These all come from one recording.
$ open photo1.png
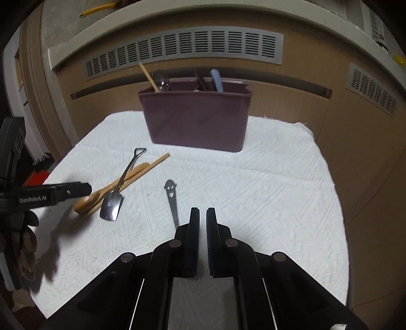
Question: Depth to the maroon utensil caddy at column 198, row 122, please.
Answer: About 9 inches

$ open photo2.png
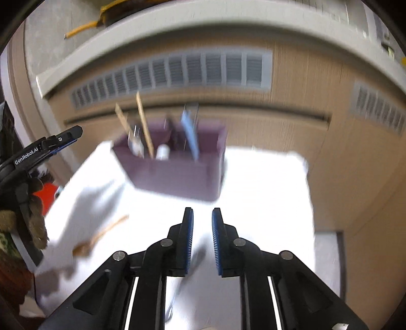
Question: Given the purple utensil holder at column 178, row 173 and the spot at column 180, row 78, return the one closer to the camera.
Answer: The purple utensil holder at column 178, row 173

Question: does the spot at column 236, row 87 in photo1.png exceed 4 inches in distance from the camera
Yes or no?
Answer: Yes

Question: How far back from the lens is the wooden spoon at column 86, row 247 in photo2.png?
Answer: About 8 inches

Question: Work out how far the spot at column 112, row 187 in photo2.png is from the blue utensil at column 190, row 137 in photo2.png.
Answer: About 8 inches

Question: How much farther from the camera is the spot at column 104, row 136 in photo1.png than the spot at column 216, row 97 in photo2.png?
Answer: 2 inches

